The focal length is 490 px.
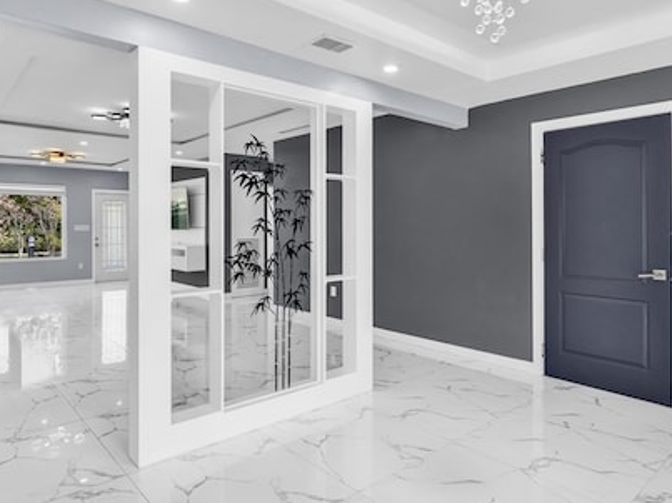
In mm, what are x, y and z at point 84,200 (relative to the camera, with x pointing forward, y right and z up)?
(10214, -5577, 1123)

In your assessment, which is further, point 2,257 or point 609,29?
point 2,257

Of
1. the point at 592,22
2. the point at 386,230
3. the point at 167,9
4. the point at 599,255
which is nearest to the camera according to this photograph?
the point at 167,9

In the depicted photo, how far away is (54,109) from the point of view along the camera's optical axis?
533 cm

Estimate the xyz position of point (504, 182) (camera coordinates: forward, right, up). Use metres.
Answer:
(4.96, 1.62, 0.69)

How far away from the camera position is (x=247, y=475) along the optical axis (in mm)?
2706

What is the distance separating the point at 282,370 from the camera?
4482mm

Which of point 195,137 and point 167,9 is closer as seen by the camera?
point 167,9

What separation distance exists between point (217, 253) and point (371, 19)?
185 centimetres

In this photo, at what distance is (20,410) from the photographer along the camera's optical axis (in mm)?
3431

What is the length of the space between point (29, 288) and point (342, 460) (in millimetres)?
9027

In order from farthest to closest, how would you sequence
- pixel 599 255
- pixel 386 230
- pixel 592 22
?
pixel 386 230, pixel 599 255, pixel 592 22

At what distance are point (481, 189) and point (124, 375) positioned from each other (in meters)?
3.90

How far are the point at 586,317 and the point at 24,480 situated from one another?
14.2ft

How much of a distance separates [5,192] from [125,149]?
3586mm

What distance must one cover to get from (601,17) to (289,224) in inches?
157

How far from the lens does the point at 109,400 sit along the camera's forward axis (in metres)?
3.70

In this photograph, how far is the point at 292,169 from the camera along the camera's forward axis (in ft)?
22.4

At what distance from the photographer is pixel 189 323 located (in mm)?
6719

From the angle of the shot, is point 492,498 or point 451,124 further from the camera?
point 451,124

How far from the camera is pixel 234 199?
8.87 m

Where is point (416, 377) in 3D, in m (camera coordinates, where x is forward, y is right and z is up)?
(4.62, 0.70, -1.14)

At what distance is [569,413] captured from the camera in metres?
3.86
